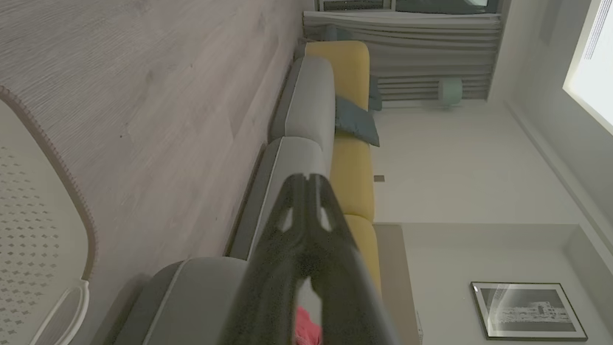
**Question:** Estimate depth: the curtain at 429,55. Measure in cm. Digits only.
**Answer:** 413.5

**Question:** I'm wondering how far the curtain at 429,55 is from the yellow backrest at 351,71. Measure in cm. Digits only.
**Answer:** 145.8

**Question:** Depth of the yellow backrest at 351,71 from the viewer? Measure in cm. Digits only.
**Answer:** 323.7

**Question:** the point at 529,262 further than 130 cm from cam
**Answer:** Yes.

